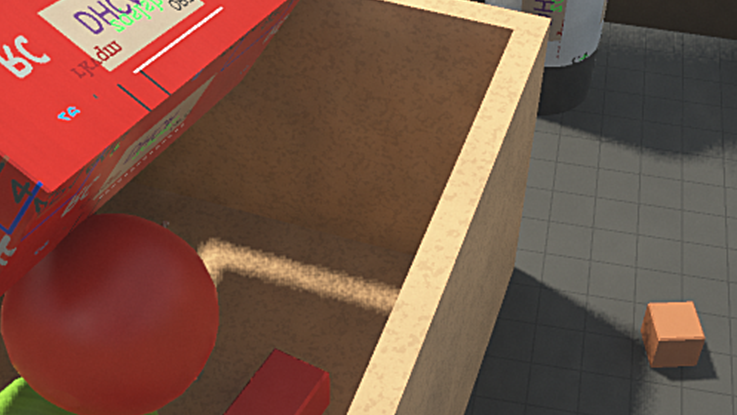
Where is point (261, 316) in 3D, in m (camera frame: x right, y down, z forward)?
(-0.056, 0.057, 0.591)

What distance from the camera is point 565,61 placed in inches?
26.82

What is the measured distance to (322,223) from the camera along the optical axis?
628 mm

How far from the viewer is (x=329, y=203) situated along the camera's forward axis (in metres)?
0.615

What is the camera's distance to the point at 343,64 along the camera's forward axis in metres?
0.542

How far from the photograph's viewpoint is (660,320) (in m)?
0.562

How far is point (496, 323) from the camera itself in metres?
0.592

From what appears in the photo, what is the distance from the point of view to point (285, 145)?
596mm

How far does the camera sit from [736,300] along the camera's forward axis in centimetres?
60.3
